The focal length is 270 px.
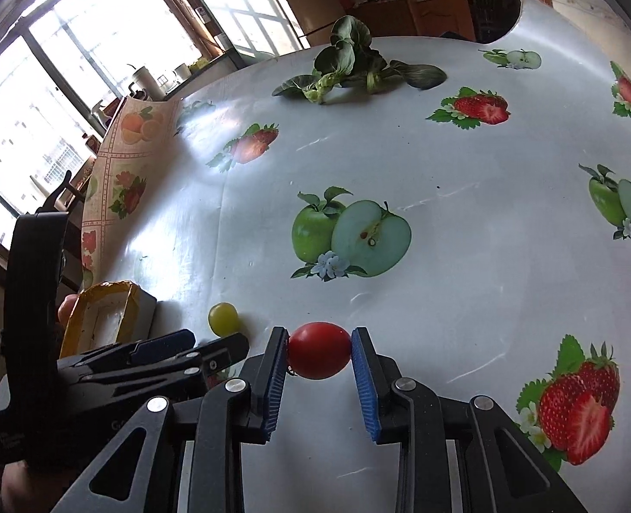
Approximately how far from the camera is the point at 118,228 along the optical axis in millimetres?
367

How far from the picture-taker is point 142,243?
1.035 feet

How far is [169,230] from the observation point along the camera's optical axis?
291mm

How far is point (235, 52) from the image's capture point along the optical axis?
4.117 feet

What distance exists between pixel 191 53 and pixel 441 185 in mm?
1742

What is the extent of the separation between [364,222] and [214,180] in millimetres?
188

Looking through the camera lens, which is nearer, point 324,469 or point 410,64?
point 324,469

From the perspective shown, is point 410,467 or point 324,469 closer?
point 410,467

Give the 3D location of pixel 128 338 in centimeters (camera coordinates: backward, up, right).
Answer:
(-20.9, -8.0, -18.8)

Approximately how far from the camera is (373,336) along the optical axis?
15.1 cm

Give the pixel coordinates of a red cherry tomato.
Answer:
(320,350)

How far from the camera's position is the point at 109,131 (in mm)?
319

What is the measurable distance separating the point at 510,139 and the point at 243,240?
259 mm

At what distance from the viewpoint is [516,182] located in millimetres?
154

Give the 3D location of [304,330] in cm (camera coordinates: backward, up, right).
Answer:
(-11.3, -3.2, -0.5)

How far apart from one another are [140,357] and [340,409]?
144 millimetres

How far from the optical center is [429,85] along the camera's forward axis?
0.236 meters

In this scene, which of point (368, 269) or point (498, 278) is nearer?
point (498, 278)
